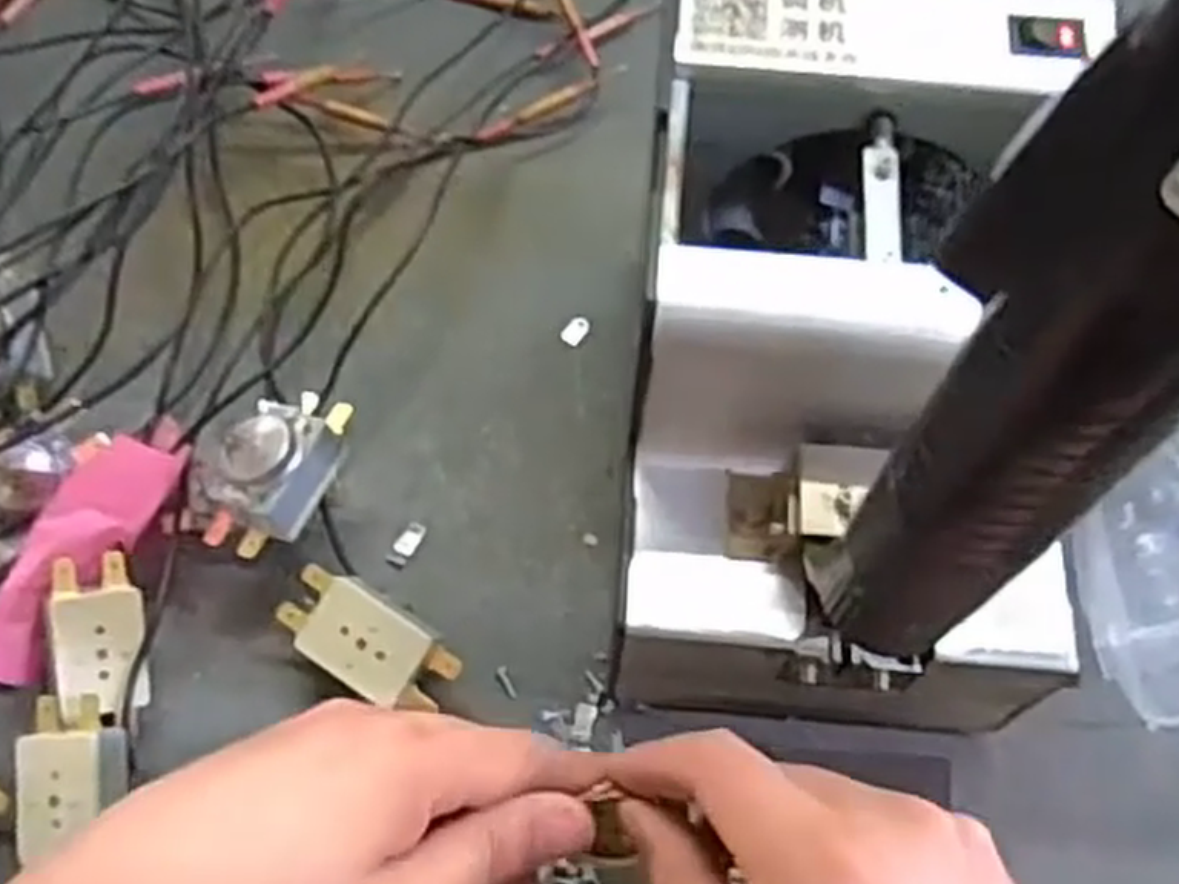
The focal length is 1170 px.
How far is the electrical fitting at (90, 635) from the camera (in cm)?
37.2
